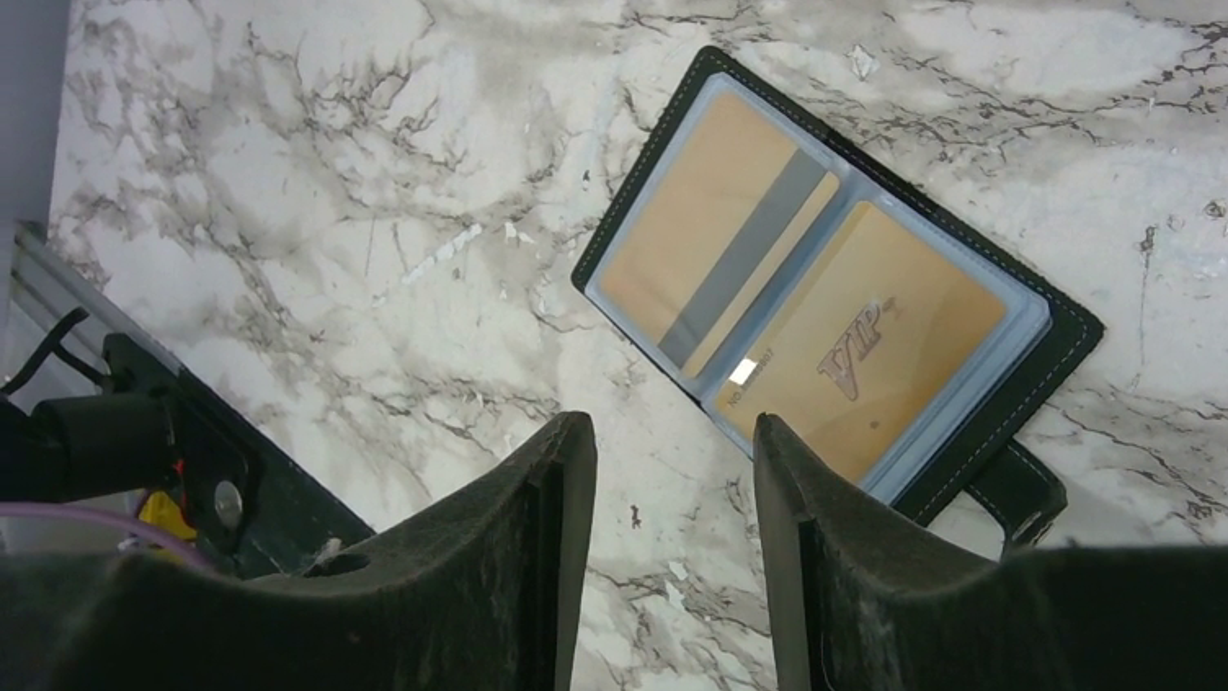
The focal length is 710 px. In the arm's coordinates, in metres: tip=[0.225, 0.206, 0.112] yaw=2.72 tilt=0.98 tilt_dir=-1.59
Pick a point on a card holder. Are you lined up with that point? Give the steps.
Card holder: pixel (751, 195)
Where the gripper would land, going straight down: (822, 395)
Gap right in the image ≈ -0.024 m
Gap up in the image ≈ 0.065 m
Image right, in the arm's axes = (cos(yaw), sin(yaw)) = (cos(2.72), sin(2.72)) = (-0.912, 0.409)
Image up, in the arm's axes = (-sin(yaw), cos(yaw)) = (-0.409, -0.912)
Move = gap right × image right + gap up × image up = -0.024 × (-0.912, 0.409) + 0.065 × (-0.409, -0.912) = (-0.005, -0.069) m
Target = tip + move = (0.225, 0.206) + (-0.005, -0.069) = (0.220, 0.137) m
Length of the move = √((-0.005)² + (-0.069)²) = 0.069 m
Lined up (within 0.02 m)? 0.069 ≥ 0.02, so no
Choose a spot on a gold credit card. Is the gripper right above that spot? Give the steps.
Gold credit card: pixel (887, 317)
Where the gripper would land, going straight down: (822, 395)
Gap right in the image ≈ 0.021 m
Gap up in the image ≈ 0.024 m
Image right, in the arm's axes = (cos(yaw), sin(yaw)) = (cos(2.72), sin(2.72)) = (-0.912, 0.409)
Image up, in the arm's axes = (-sin(yaw), cos(yaw)) = (-0.409, -0.912)
Move = gap right × image right + gap up × image up = 0.021 × (-0.912, 0.409) + 0.024 × (-0.409, -0.912) = (-0.029, -0.013) m
Target = tip + move = (0.225, 0.206) + (-0.029, -0.013) = (0.196, 0.193) m
Length of the move = √((-0.029)² + (-0.013)²) = 0.032 m
Lined up (within 0.02 m)? 0.032 ≥ 0.02, so no
